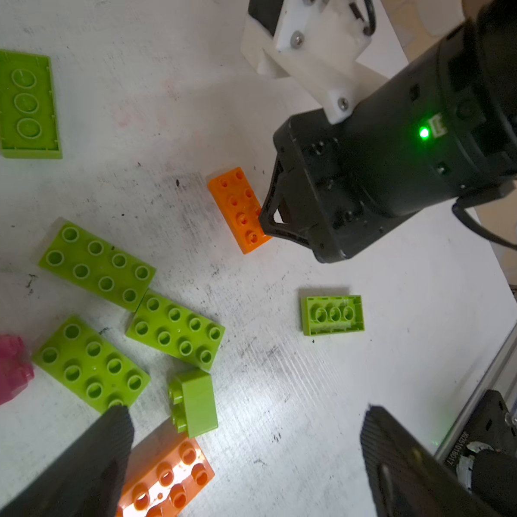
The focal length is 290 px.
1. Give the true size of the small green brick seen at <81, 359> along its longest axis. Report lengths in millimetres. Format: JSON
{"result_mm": 61}
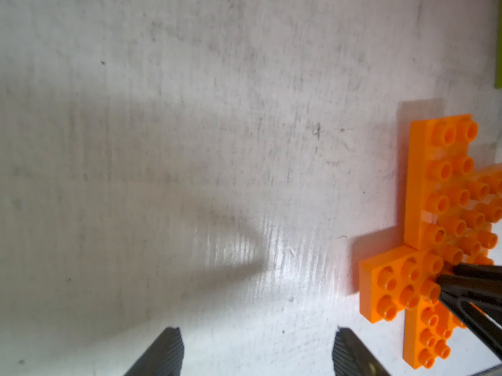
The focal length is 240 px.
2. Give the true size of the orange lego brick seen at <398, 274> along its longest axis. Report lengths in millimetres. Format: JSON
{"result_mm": 50}
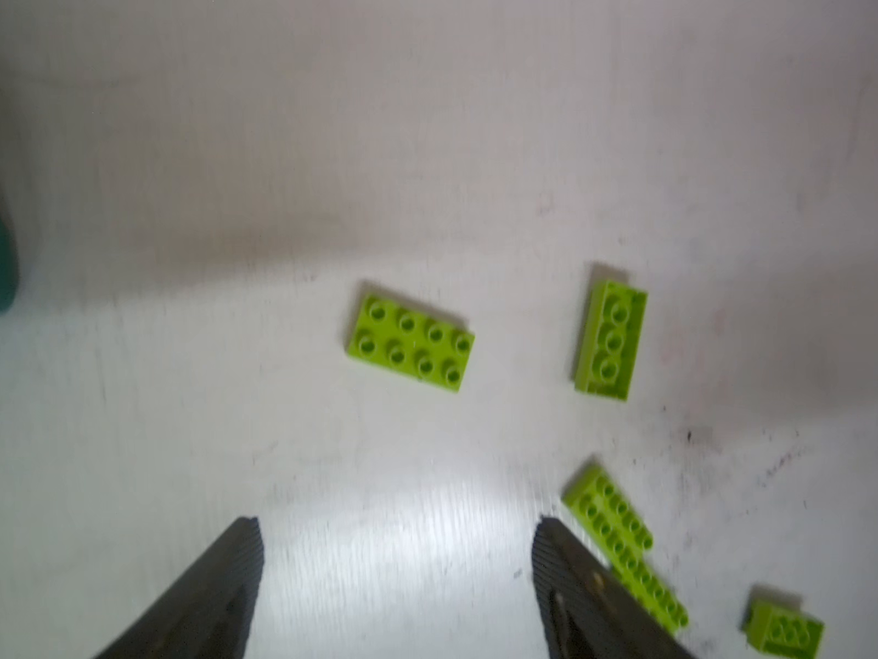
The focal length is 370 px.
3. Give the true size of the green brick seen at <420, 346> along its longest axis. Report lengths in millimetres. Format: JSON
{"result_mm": 61}
